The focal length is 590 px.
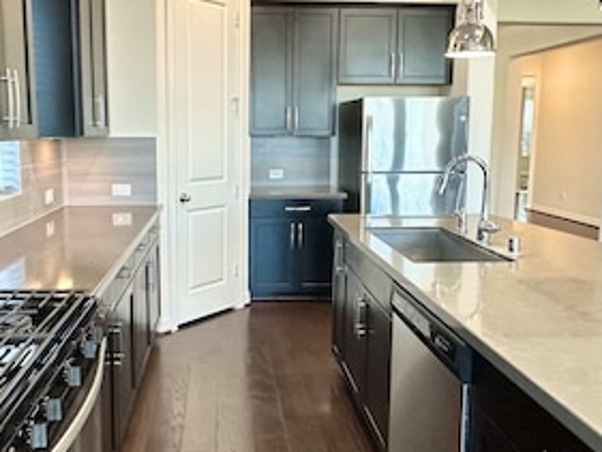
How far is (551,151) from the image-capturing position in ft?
30.0

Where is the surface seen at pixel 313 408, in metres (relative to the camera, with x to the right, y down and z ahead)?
(0.04, 0.90, 3.02)

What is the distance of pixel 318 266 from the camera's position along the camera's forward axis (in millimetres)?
4870

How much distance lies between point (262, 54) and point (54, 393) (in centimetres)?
397

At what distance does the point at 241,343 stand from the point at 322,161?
2.15 metres

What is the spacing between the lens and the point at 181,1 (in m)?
3.70

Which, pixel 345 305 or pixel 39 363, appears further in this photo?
pixel 345 305

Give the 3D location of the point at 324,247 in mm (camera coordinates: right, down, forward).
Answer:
(163, 162, 4871)

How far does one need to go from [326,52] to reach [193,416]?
3.21 m

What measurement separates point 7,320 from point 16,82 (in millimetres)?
901

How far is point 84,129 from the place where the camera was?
114 inches

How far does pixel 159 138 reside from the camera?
365 cm

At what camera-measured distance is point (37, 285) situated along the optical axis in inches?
69.7

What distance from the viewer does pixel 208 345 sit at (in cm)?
376

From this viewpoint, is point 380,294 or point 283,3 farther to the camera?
point 283,3

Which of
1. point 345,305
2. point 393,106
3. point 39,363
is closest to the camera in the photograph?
point 39,363

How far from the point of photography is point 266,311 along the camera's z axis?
4.55m

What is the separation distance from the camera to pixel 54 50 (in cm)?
277

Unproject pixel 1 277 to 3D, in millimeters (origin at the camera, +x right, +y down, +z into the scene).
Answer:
(-1003, 169, 1872)

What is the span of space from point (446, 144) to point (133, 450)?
323 centimetres

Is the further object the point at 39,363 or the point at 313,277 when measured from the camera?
the point at 313,277

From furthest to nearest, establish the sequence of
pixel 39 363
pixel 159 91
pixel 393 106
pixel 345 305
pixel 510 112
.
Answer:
pixel 510 112 > pixel 393 106 > pixel 159 91 > pixel 345 305 > pixel 39 363

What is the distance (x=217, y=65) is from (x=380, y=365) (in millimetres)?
2539
